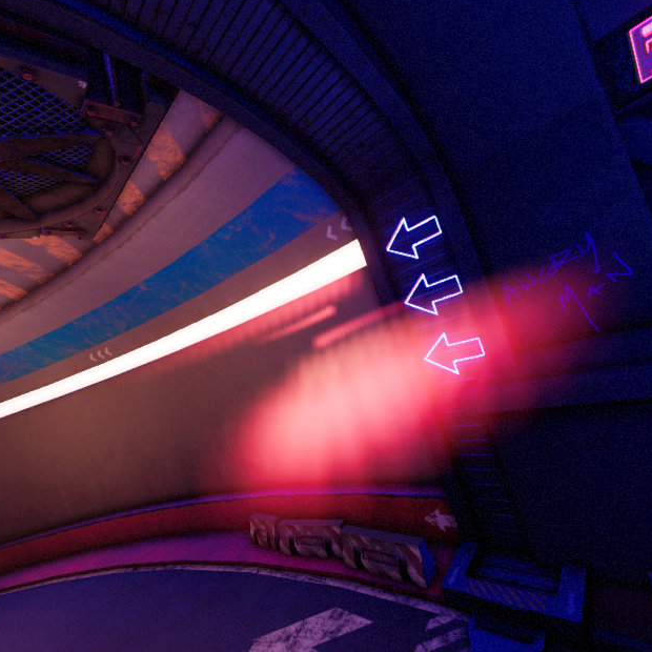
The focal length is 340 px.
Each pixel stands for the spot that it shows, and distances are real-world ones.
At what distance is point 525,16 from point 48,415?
23.4 metres

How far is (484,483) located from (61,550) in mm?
20507

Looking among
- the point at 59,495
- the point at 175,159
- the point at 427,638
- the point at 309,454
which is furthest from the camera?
the point at 59,495

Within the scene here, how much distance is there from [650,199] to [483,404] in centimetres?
559

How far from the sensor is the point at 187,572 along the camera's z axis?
467 inches

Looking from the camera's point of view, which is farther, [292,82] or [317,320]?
[317,320]

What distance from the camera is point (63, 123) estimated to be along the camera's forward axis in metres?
6.28

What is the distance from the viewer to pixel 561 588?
6230 mm

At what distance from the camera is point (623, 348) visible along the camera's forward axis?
18.7ft

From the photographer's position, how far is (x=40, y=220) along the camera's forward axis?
8.13 m

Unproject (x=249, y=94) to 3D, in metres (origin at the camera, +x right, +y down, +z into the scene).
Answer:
(-1.44, -4.39, 6.34)

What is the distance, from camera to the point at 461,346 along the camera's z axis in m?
7.64

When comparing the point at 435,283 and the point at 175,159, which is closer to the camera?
the point at 435,283

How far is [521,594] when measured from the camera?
637 centimetres

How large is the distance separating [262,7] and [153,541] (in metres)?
18.8

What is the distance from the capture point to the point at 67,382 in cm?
1746

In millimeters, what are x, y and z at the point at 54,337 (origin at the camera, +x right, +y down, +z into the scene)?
(-12309, 495, 15249)

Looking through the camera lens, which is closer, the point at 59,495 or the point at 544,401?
the point at 544,401

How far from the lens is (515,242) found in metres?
6.63

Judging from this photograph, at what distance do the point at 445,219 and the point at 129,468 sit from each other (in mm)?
17675

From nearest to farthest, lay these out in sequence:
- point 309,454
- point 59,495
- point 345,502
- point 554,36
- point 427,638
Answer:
1. point 554,36
2. point 427,638
3. point 345,502
4. point 309,454
5. point 59,495

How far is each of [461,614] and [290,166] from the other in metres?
10.5

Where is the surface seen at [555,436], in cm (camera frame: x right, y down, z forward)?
(439, 211, 643)
